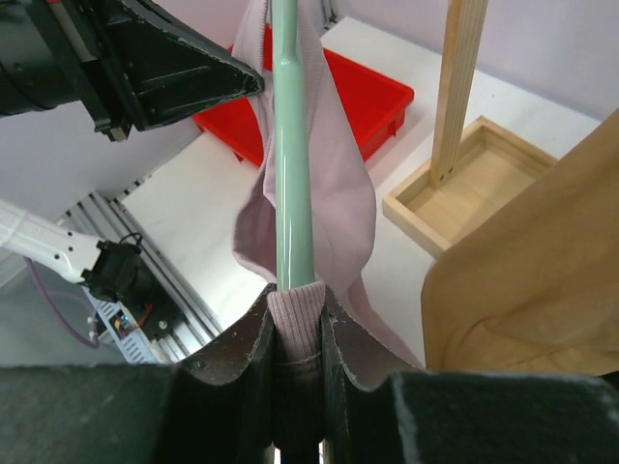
1. Between pixel [303, 228] and pixel [378, 91], which is at greater depth? Tell me briefly.
Pixel [378, 91] is deeper.
2. What depth does the camera see pixel [549, 323] at (cm)? Roughly is fine. Tell me briefly.
Looks like 37 cm.
3. Give the depth of pixel [104, 141] relative to the camera. Use cm. Roughly is fine. Tell me briefly.
Looks like 79 cm.
4. Which is nearer to us in this shot, pixel [330, 357] or pixel [33, 88]? Tell me briefly.
Closer: pixel [330, 357]
5. I'd like the distance from the camera to pixel [570, 130]. Use cm. Roughly is fine. Tell me briefly.
It's about 66 cm away.
6. In the actual world, pixel [104, 141] is how far from pixel [330, 357] (cm)? Roughly is fine. Tell me briefly.
Roughly 86 cm in a straight line.
7. Now find how far pixel [378, 91] is from pixel [570, 130]. Use cm. Roughly is fine. Tell me briefly.
Straight line: 35 cm.
